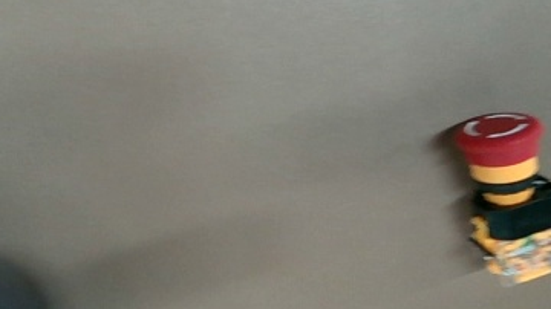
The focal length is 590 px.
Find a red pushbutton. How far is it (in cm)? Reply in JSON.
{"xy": [495, 139], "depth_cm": 27.5}
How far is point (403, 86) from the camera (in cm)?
29.3
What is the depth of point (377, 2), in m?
0.284
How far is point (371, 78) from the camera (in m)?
0.290
